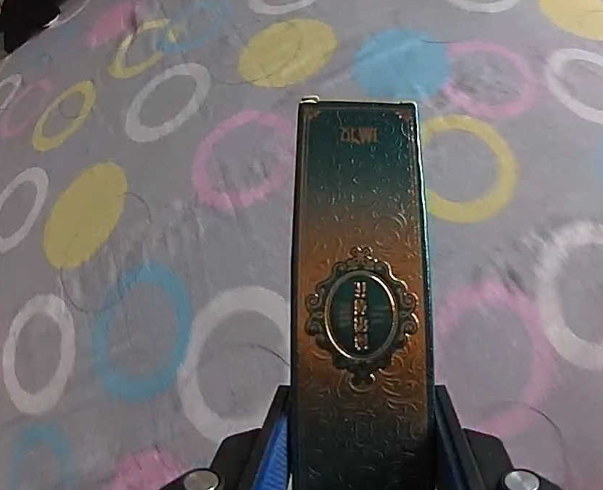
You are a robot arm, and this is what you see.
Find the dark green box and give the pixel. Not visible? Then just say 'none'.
[363, 321]
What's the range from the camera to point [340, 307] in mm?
108 mm
